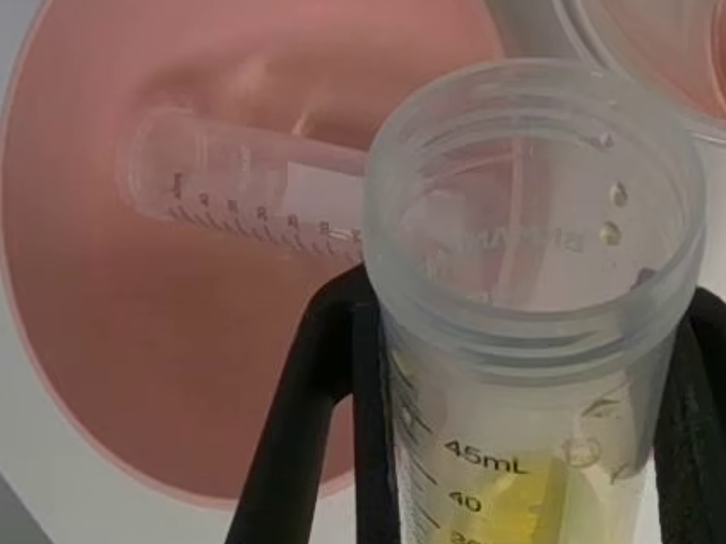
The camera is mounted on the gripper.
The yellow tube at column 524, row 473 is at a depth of 4 in.
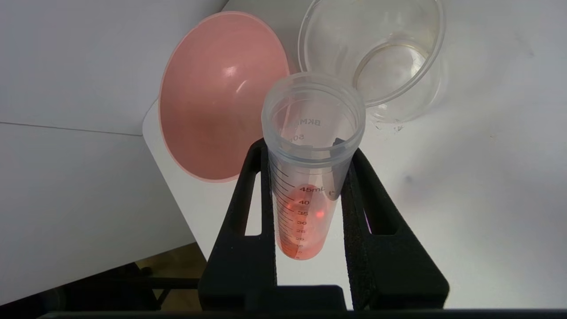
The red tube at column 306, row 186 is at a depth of 4 in.
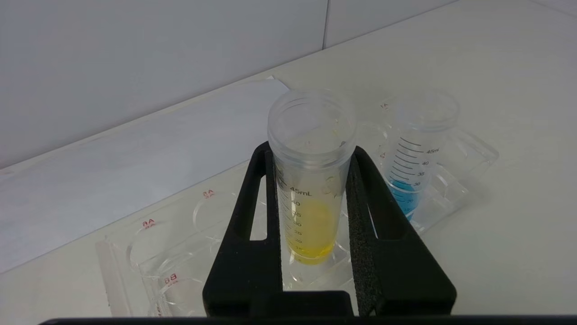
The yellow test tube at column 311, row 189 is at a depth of 4 in.
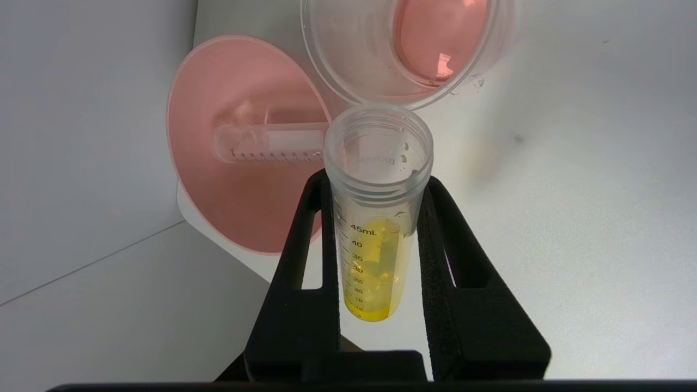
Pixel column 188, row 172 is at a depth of 11 in.
